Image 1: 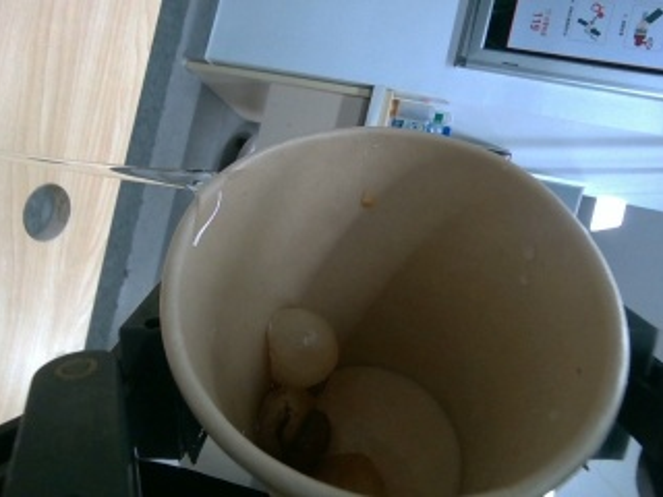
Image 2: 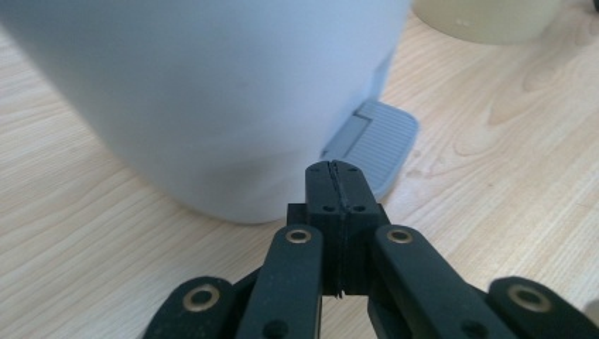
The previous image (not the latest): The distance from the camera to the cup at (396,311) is 0.13 m.
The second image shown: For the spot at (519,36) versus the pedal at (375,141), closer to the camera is the pedal at (375,141).
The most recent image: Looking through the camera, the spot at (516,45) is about 0.28 m away.
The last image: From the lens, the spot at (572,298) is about 0.16 m away.
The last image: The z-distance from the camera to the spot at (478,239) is 0.17 m.
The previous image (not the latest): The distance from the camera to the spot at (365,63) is 1.45 m.
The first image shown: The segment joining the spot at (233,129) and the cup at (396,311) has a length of 2.04 m.
